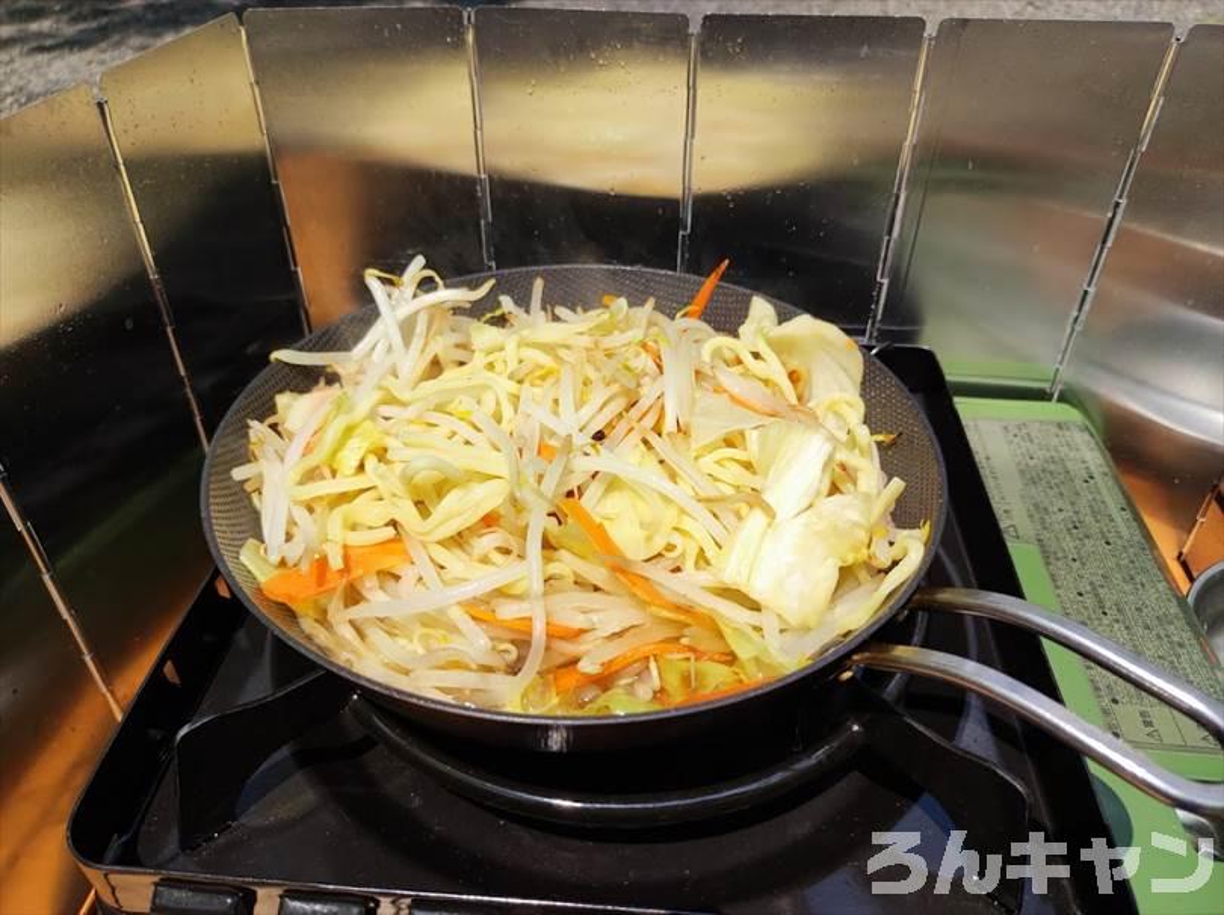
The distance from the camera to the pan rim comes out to 0.38 m.
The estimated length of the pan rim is 0.21 m.
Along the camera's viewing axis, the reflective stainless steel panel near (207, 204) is 0.56 m out.
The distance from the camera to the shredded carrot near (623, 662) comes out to 0.43 m.
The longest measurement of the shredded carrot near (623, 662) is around 0.06 m.
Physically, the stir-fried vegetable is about 0.23 m in length.
